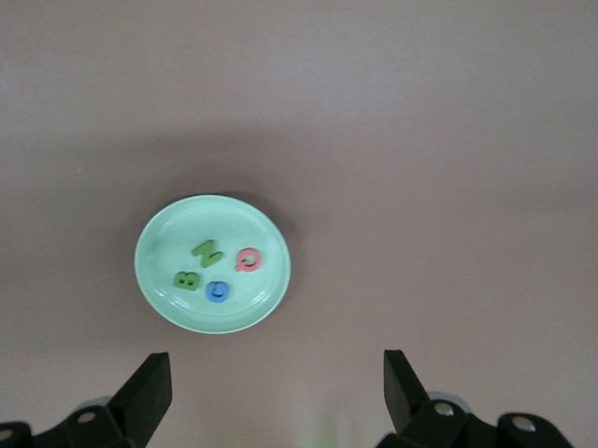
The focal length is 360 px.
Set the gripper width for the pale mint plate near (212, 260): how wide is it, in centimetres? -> 19.9cm
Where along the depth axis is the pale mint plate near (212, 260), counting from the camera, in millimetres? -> 483mm
